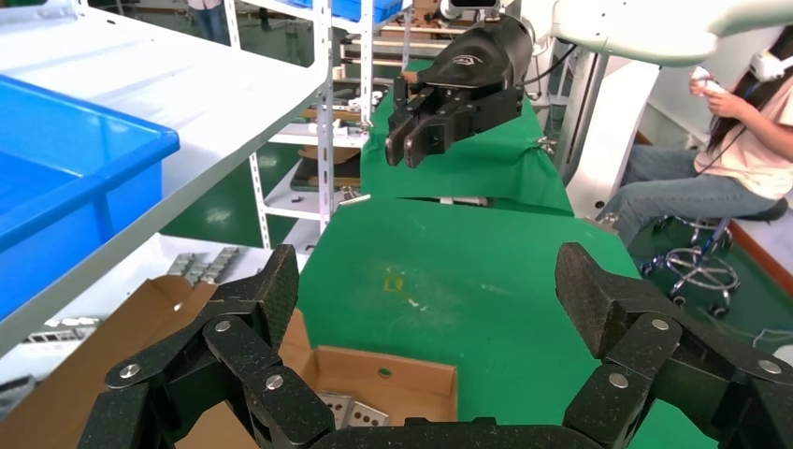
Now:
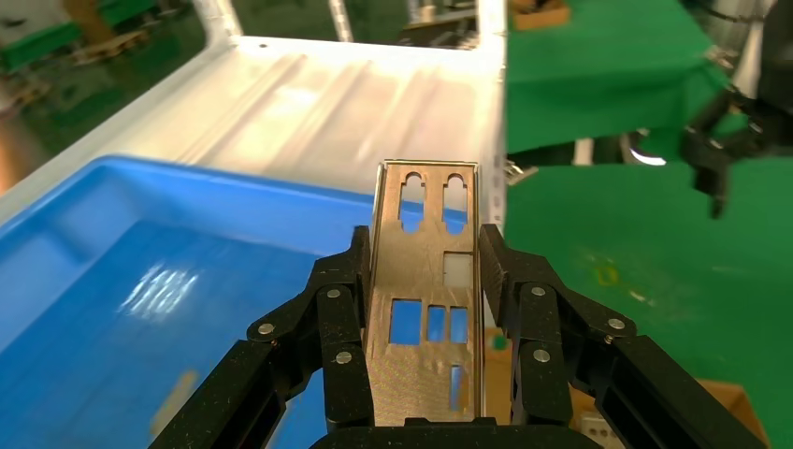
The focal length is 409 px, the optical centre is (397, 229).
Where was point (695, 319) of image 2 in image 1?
[452, 323]
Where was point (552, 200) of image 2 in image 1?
[373, 221]
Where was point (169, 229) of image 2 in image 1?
out of view
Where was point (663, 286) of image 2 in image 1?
[437, 296]
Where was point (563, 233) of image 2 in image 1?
[372, 247]
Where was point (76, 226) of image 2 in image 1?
out of view
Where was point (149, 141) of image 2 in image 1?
out of view
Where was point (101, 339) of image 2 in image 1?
out of view
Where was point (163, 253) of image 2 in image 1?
out of view
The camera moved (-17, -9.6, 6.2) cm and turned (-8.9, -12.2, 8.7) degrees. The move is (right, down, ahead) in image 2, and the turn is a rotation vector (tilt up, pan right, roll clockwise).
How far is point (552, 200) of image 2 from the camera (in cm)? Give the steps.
In image 1: (373, 221)
Lens distortion: small
With the camera's turn undone = (373, 221) rotated by (8.9, 12.2, -8.7) degrees = (455, 153)
Shift in x = 455 - 552 = -97 px
Pixels from centre = 455 - 397 = 58 px
Depth = (focal length * move right - pixels from centre * move ahead) / shift = (409 * (-17) - 58 * 6.2) / (-97) = (-6953 - 359.6) / (-97) = -7312.6 / (-97) = 75.4 cm
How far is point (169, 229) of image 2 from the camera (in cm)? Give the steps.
In image 1: out of view, so can't triangulate
Estimated depth ≈ 41.8 cm
